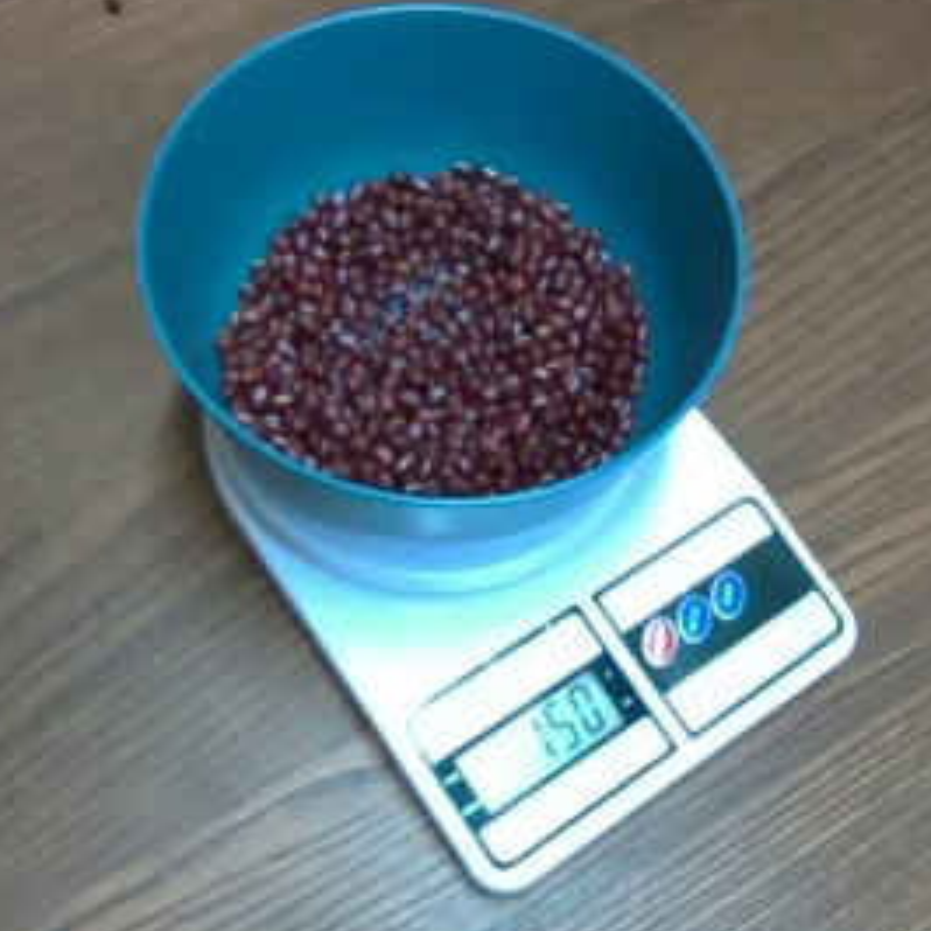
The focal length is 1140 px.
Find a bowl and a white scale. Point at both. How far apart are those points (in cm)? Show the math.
Bowl: at (397, 85), depth ≈ 35.4 cm
White scale: at (561, 659), depth ≈ 35.6 cm
Offset in the image plane ≈ 18.7 cm
Depth offset = 35.6 - 35.4 = 0.2 cm
Straight-line distance = √(offset in the image plane² + depth offset²) = √(18.7² + 0.2²) = 18.7 cm
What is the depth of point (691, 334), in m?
0.34
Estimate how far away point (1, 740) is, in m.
0.35
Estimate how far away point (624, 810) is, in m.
0.35
